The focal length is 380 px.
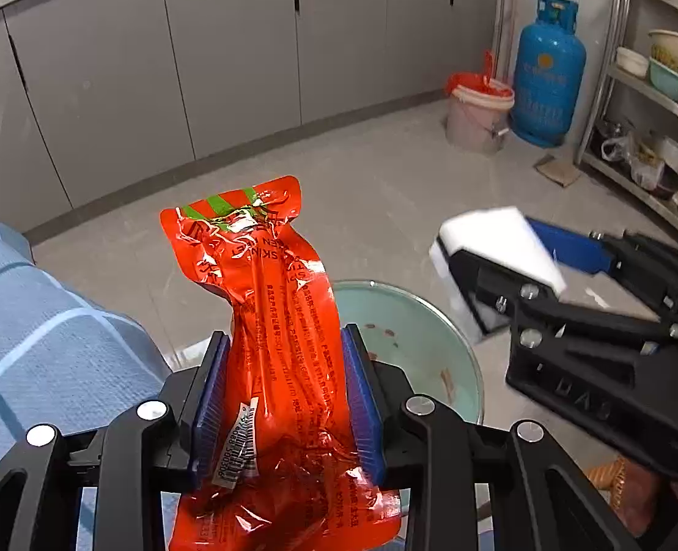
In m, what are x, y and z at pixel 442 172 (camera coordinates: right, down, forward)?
(0.370, -0.350, 1.251)

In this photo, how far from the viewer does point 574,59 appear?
3.636ft

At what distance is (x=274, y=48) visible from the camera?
1011mm

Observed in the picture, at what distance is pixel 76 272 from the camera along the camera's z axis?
867 millimetres

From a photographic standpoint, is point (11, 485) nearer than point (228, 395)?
Yes

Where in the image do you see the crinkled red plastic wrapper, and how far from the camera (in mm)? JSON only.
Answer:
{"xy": [279, 375], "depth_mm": 111}

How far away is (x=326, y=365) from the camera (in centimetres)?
11.7

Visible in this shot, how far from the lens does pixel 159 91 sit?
881 mm

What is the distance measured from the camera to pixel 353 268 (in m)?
0.94

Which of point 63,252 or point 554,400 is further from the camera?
point 63,252

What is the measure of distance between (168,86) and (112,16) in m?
0.27

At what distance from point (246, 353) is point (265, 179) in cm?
112.7

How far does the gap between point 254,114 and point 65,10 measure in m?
0.69

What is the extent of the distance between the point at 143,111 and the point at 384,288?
3.013 ft

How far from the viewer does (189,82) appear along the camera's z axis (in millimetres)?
918

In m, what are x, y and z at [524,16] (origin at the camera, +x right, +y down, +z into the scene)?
(0.953, -1.181, 1.335)

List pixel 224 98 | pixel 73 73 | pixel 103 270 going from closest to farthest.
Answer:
pixel 73 73 → pixel 103 270 → pixel 224 98

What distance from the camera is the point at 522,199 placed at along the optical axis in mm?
1176
